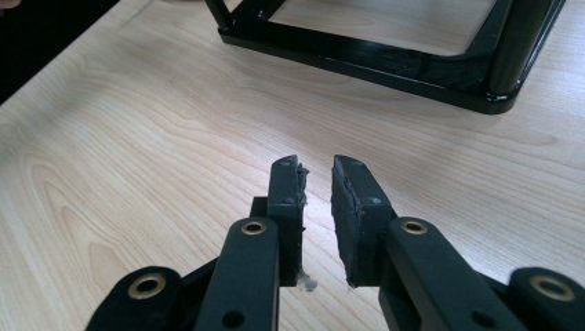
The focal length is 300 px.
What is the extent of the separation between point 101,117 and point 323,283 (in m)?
0.290

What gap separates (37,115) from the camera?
36.1 cm

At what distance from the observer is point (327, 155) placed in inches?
8.19

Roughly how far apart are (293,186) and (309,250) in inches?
4.10

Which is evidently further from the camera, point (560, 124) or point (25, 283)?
point (25, 283)

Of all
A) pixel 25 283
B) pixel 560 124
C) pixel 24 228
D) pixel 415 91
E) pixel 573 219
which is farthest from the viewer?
pixel 24 228

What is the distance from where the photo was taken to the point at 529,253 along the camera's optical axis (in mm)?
146

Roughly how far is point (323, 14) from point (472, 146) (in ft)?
0.617

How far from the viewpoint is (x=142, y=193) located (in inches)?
9.61

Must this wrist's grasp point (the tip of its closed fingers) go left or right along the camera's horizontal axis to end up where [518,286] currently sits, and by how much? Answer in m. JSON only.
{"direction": "right", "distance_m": 0.033}

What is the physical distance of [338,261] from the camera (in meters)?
0.171

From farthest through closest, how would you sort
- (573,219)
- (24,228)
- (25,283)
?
(24,228)
(25,283)
(573,219)

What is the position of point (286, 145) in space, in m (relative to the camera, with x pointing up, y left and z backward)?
(0.015, 0.004, -0.223)

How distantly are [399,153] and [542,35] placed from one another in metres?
0.116

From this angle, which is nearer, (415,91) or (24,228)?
(415,91)

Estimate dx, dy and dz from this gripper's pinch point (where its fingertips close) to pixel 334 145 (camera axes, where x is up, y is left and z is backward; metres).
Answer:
(0.020, -0.021, -0.098)

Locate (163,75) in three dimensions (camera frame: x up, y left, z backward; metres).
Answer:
(0.096, 0.137, -0.319)

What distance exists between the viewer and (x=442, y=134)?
0.622 feet

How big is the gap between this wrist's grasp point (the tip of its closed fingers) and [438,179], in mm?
100

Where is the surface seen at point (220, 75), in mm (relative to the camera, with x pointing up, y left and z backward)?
(87, 69, -288)

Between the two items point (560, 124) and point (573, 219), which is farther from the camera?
point (560, 124)

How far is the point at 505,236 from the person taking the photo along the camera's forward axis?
15.2cm

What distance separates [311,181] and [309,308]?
7.7cm

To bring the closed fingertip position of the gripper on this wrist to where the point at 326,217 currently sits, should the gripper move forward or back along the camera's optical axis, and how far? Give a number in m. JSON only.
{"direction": "forward", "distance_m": 0.074}

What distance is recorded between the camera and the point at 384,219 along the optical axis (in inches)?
2.98

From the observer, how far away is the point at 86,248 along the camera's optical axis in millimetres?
234

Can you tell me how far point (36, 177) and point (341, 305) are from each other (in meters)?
0.324
